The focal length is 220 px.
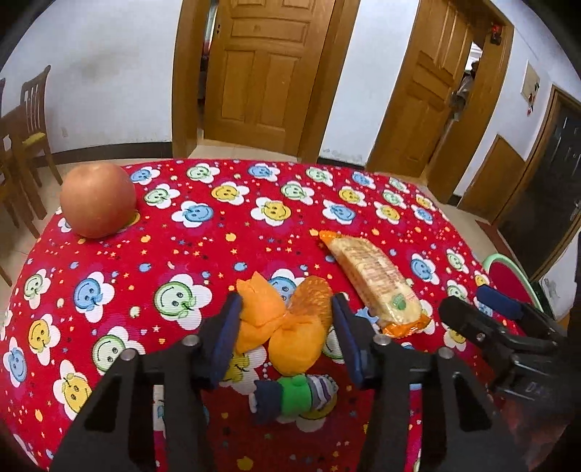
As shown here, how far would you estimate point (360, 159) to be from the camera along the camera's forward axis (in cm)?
142.4

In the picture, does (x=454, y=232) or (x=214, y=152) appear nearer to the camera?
(x=454, y=232)

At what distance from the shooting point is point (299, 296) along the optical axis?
13.3 cm

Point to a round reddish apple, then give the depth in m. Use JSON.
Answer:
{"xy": [98, 200], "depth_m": 0.126}

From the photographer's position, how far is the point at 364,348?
74mm

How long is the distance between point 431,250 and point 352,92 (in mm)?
1264

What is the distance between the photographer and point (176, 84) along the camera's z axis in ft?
3.187

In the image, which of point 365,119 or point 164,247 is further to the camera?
point 365,119

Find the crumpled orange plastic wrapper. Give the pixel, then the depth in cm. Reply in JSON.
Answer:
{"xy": [287, 323], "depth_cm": 11.4}

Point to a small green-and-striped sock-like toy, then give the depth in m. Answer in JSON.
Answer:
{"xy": [294, 394], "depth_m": 0.090}

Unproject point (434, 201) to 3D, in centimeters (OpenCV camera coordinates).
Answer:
(132.0, -34.7, 166.9)

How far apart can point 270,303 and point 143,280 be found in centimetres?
9.3

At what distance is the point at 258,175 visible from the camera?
0.250 m

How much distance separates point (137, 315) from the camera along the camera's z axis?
113mm

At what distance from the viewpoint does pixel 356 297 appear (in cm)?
15.7

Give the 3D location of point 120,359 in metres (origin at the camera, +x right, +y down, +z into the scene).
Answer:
(-0.060, 0.043, 0.055)

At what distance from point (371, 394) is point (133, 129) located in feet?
5.689

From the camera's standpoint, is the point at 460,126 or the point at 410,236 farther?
the point at 460,126

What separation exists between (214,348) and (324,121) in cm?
141.5

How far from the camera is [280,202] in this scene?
8.71 inches
